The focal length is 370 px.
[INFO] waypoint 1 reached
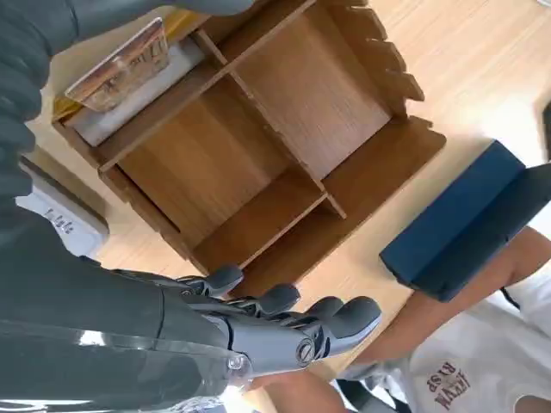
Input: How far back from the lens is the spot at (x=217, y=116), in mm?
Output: It's about 286 millimeters away.
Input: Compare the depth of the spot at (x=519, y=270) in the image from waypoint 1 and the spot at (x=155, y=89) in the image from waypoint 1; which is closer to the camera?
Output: Pretty sure it's the spot at (x=155, y=89) in the image from waypoint 1.
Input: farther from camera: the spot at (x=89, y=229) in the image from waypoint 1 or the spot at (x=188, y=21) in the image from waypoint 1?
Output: That's the spot at (x=89, y=229) in the image from waypoint 1.
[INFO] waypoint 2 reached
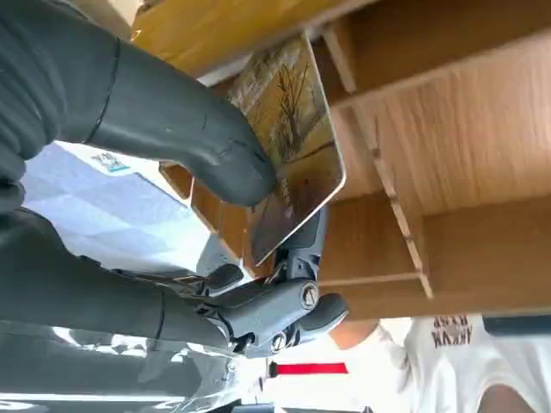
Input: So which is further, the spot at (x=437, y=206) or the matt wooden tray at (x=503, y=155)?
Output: The spot at (x=437, y=206) lies farther out.
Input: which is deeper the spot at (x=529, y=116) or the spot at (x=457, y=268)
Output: I think the spot at (x=457, y=268).
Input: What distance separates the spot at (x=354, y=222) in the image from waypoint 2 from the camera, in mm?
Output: I'd estimate 246 millimeters.
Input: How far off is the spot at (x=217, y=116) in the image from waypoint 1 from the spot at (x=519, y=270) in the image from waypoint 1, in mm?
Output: About 593 millimeters.
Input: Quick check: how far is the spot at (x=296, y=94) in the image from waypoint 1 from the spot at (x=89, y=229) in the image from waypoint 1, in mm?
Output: Approximately 197 millimeters.
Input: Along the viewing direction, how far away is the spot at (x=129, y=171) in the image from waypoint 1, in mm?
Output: I'd estimate 277 millimeters.
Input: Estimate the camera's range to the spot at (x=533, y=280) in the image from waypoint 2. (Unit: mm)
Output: It's roughly 215 millimeters from the lens.
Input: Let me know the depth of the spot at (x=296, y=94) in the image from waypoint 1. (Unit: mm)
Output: 301 millimeters or so.
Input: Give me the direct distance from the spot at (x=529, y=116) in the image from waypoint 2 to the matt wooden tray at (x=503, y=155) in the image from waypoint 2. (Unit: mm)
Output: 27 millimeters
